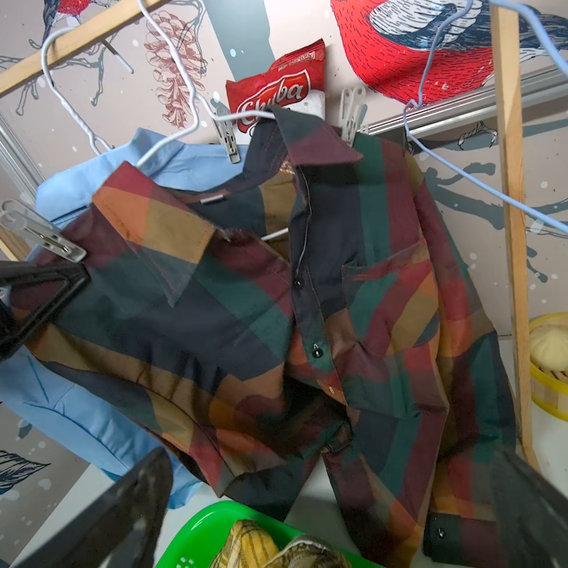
How far is the blue shirt near (53, 403) laterally from where the fingertips are?
A) right: 29cm
B) left: 29cm
B) left: 29cm
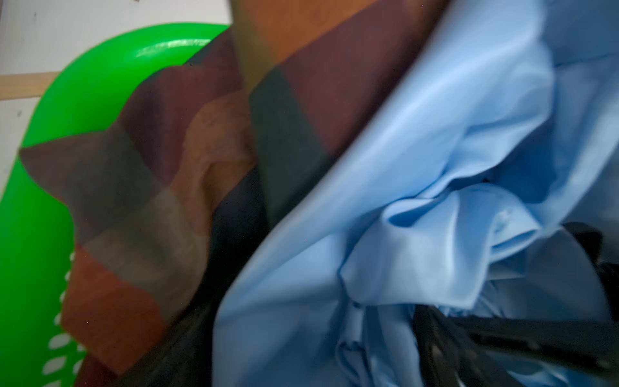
How far is the dark plaid near (147, 192) laterally from where the fingertips are?
A) right: 7cm
B) left: 7cm
B) left: 7cm
